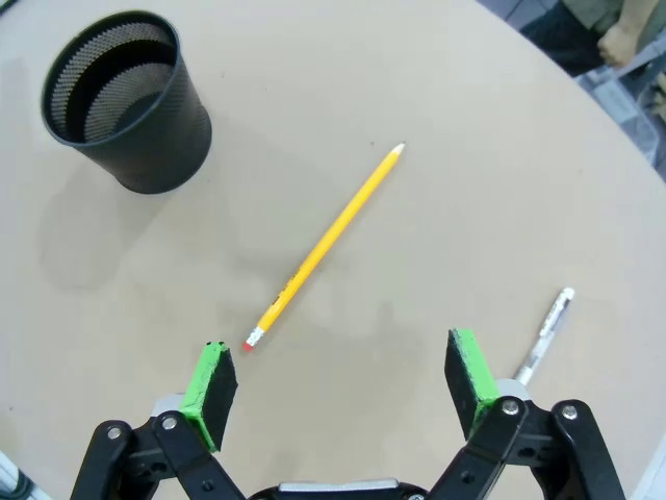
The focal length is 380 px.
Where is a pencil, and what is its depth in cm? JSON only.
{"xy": [325, 245], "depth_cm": 24.8}
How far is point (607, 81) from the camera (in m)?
1.264
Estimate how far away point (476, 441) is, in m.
0.077
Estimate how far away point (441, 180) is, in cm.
26.8
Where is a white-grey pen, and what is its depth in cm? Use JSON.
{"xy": [543, 333], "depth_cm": 27.0}
